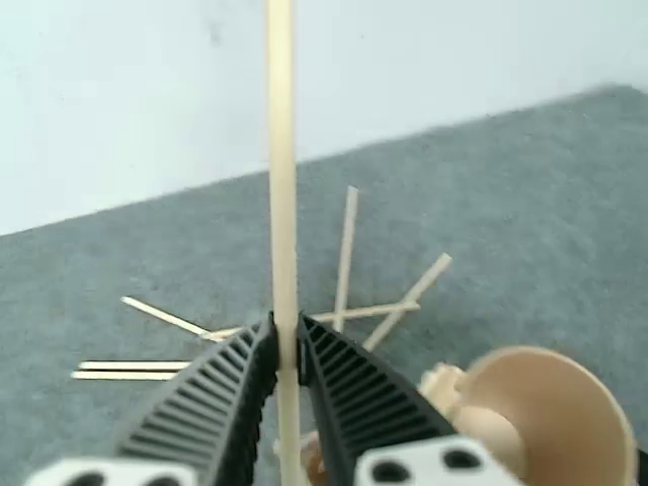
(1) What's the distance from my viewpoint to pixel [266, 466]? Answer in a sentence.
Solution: I'd estimate 324 mm.
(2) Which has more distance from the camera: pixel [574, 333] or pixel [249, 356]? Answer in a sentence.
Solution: Pixel [574, 333] is deeper.
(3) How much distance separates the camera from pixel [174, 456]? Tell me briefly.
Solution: 78 mm.
